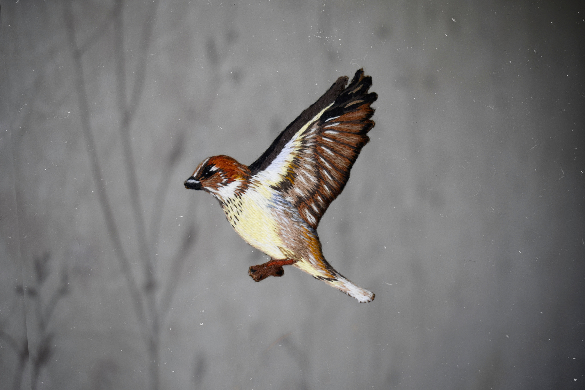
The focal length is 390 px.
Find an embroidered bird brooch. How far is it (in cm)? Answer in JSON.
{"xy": [295, 183], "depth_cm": 13.1}
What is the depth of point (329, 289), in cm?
14.4
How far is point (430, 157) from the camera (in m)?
0.151
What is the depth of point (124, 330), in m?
0.139
